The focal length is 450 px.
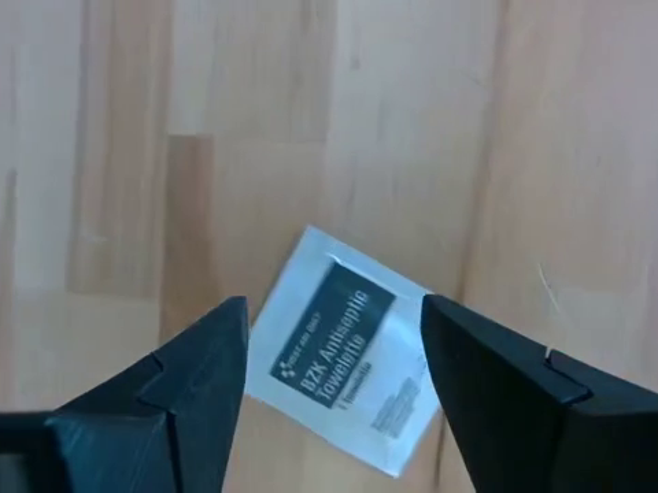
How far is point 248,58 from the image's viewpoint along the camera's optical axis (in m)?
0.12

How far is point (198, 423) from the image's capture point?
6.7cm

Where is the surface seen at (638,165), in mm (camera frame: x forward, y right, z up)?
(120, 81, 21)

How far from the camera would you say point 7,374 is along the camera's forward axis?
12.4 centimetres

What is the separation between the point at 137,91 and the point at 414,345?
0.338 ft

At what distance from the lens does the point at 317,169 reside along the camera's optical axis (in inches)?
4.73

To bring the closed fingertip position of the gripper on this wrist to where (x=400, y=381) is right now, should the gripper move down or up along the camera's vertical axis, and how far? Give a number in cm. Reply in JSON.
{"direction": "down", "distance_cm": 1.9}

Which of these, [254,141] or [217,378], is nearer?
[217,378]

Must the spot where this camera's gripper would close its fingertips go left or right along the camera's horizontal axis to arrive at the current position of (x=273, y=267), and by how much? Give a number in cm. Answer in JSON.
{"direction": "left", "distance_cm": 1.9}

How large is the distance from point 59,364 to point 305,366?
2.80 inches

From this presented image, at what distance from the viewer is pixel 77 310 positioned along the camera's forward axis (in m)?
0.12

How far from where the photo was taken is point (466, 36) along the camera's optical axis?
11.7 centimetres

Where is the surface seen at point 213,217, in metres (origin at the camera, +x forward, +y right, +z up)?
(0.121, -0.032, 0.008)

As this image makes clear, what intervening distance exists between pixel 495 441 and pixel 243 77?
0.10 meters

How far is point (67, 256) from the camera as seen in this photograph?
0.399ft

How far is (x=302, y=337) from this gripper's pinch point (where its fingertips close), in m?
0.02

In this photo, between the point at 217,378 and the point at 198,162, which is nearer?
the point at 217,378

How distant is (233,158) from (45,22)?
64 millimetres

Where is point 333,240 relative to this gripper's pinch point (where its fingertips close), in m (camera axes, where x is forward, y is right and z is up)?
(0.012, -0.003, 0.020)

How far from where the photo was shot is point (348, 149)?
4.72 inches

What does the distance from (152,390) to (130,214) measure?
7.3cm

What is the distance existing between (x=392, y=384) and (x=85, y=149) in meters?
0.11

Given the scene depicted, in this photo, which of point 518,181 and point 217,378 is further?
point 518,181

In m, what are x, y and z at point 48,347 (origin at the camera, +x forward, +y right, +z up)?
(0.124, -0.081, -0.029)

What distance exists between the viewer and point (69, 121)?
119mm
